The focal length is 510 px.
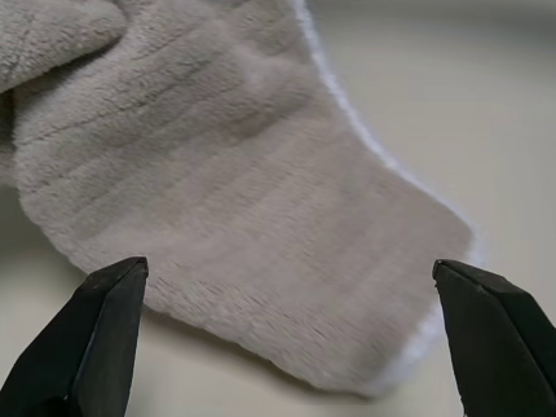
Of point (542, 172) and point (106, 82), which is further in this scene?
point (542, 172)

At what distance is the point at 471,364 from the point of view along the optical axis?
0.104 meters

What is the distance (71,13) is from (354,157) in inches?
5.12

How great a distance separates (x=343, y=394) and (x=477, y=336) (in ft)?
0.283

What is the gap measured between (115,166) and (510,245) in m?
0.166

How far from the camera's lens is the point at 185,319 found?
6.95 inches

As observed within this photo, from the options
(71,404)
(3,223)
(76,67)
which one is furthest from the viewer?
(3,223)

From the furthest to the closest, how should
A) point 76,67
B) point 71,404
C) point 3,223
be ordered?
point 3,223
point 76,67
point 71,404

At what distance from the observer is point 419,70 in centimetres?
32.5

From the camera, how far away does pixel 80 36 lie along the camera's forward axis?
0.528ft

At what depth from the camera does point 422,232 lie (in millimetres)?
215

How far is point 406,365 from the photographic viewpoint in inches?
7.14

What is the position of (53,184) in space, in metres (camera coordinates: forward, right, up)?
(0.172, -0.078, 0.008)

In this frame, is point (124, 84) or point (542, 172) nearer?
point (124, 84)

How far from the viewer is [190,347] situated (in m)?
0.187

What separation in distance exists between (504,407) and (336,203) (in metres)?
0.136

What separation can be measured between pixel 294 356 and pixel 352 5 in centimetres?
29.9

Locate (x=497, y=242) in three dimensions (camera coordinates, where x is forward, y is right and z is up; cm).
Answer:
(22.5, 9.3, -1.5)

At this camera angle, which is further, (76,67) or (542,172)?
(542,172)

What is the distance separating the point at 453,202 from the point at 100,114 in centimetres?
16.0

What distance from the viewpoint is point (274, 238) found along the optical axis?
0.208 metres

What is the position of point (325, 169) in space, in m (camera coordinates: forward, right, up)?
(0.228, 0.020, 0.017)

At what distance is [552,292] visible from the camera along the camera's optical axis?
206 millimetres
